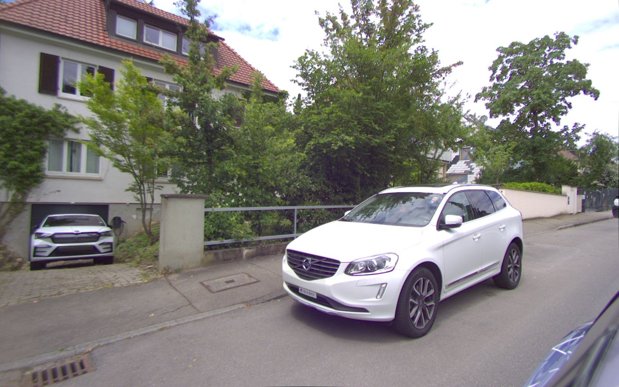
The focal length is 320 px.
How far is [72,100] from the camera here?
1268 cm

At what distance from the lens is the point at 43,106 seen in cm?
1214

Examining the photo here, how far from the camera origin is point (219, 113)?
22.1 feet

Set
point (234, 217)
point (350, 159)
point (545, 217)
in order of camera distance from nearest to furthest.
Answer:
point (234, 217)
point (350, 159)
point (545, 217)

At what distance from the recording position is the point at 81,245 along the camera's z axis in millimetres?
8330

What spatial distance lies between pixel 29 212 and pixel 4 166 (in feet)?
5.75

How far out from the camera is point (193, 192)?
6.86 metres

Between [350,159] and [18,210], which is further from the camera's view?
[18,210]

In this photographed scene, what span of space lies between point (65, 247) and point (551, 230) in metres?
17.1

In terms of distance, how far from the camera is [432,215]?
3961 mm

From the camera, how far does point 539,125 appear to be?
22278mm

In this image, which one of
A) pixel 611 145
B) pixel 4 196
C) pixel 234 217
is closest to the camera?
pixel 234 217

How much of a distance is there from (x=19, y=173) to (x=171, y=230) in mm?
10081

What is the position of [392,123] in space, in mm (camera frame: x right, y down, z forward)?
(2347, -1701, 8574)

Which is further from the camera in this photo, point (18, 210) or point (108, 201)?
point (108, 201)

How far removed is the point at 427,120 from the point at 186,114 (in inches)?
291

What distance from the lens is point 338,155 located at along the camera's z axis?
892 centimetres

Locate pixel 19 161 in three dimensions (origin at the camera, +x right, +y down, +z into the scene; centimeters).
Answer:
(-1048, -100, 1173)

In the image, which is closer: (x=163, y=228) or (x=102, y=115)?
(x=163, y=228)

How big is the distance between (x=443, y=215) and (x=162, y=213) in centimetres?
471

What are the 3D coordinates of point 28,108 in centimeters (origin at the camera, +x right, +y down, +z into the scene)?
(-1010, -284, 1166)

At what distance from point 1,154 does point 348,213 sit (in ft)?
43.1

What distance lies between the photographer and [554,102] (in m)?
20.0
